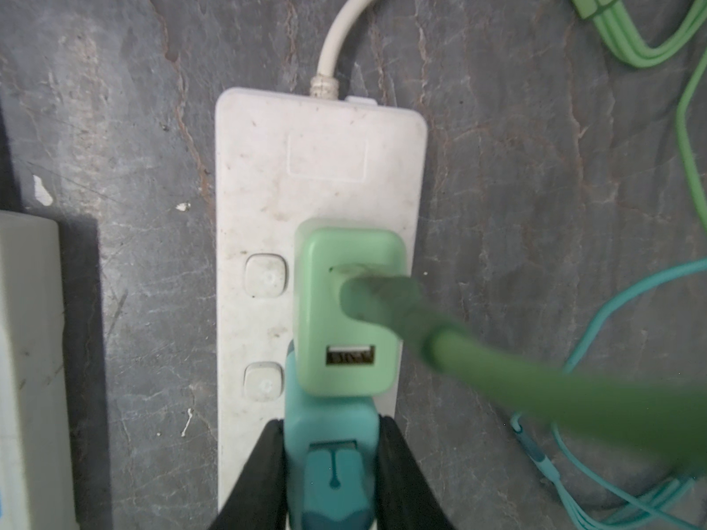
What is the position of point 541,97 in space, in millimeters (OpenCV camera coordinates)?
(93, -78, 156)

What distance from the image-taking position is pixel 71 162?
111 millimetres

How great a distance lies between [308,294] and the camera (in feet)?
0.222

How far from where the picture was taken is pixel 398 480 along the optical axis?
0.065 metres

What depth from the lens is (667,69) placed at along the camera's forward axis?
17.0 centimetres

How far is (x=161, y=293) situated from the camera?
0.130m

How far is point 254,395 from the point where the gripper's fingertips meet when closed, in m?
0.039

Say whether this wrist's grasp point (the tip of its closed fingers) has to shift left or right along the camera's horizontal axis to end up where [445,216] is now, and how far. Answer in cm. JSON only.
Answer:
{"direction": "right", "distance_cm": 5.5}

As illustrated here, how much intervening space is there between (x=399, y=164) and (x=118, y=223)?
4.75 inches

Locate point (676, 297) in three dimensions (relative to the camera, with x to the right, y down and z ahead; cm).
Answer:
(20.1, 1.9, 20.5)

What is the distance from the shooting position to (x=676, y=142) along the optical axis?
181 millimetres

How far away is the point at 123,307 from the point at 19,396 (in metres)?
0.043

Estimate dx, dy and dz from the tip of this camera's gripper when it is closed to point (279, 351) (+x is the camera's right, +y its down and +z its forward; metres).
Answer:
(-0.021, -0.017, 0.025)

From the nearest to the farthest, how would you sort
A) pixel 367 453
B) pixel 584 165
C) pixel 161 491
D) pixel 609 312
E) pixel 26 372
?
pixel 367 453 < pixel 26 372 < pixel 161 491 < pixel 584 165 < pixel 609 312

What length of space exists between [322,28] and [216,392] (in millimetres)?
166

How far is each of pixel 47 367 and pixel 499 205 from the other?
0.718ft

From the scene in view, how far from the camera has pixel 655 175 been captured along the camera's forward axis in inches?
7.20

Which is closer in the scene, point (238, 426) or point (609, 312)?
point (238, 426)

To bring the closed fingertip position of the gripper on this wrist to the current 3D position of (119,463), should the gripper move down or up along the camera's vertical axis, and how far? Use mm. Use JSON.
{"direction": "down", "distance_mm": 44}

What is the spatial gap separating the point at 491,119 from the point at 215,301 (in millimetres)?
158

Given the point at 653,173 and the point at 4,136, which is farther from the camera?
the point at 653,173

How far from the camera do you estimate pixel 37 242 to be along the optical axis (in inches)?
4.03

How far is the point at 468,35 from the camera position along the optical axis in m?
0.141

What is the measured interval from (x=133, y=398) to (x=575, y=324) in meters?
0.248

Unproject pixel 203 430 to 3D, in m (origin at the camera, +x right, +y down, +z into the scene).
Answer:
(-0.078, 0.080, 0.148)

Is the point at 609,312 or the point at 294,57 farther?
the point at 609,312

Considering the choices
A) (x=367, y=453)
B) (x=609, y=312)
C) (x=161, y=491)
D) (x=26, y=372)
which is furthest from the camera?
(x=609, y=312)
